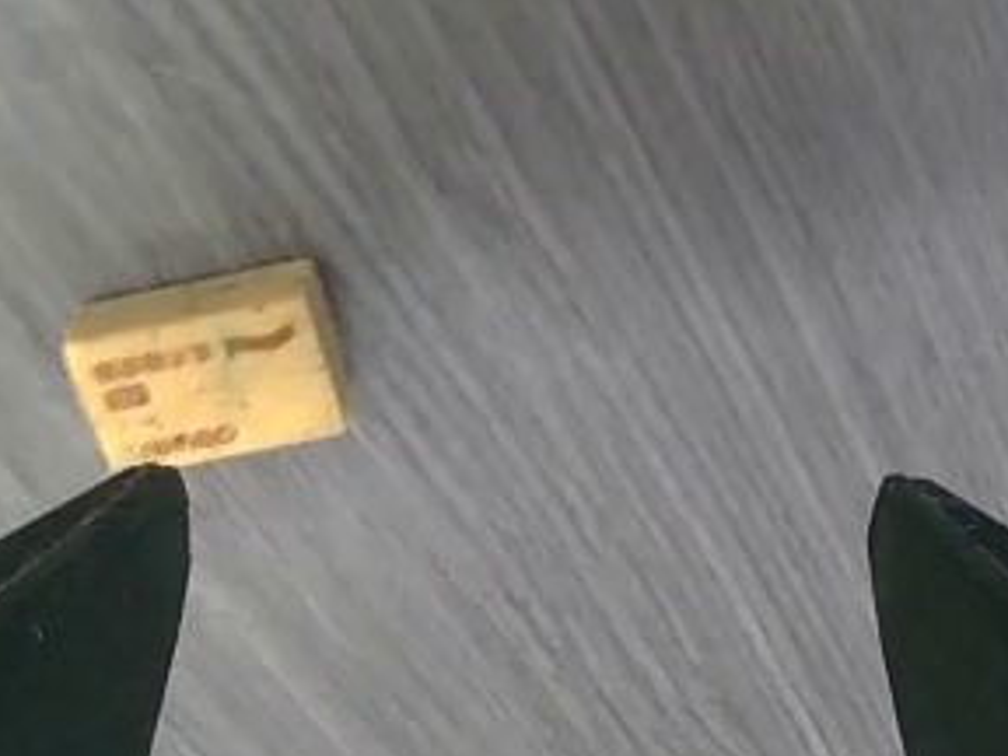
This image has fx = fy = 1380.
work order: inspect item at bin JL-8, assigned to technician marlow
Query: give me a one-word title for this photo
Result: block
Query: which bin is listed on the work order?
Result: the work order lists bin JL-8.
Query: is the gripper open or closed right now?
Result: the gripper is open, with its two dark fingers spread wide apart.
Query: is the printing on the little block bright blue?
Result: no, it's brown
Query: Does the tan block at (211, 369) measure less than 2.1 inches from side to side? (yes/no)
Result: Yes.
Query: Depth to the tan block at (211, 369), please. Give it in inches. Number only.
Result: 7.0
